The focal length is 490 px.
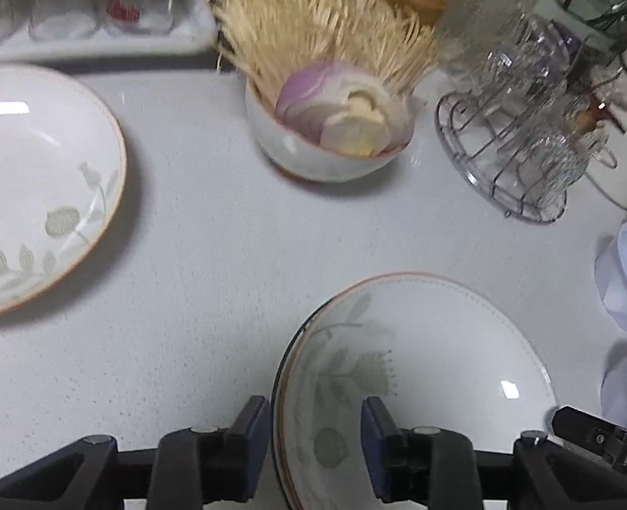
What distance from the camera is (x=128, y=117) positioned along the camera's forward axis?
0.323m

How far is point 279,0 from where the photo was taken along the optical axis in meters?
0.272

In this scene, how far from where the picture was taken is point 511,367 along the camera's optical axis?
0.936ft

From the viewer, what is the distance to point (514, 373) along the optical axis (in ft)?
0.935

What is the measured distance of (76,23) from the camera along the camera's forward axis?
33.5cm

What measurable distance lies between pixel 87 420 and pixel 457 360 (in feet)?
0.715

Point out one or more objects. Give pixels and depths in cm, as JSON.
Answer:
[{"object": "tabletop", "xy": [186, 290], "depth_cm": 27.5}]

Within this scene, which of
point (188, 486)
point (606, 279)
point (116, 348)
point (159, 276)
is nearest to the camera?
point (188, 486)

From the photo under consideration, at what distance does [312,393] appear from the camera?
245mm

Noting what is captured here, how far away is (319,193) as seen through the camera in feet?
1.144

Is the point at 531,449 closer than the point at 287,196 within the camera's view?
Yes

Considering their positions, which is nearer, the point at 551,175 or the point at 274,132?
the point at 274,132

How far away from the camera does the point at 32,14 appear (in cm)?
31.8

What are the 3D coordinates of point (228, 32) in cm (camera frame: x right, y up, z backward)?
(-5.2, 13.6, -27.7)

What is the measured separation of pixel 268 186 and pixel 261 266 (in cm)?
6.4

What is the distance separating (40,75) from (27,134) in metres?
0.040

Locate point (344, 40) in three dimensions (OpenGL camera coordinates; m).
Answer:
(0.020, 0.139, -0.298)

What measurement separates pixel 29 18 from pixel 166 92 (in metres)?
0.144
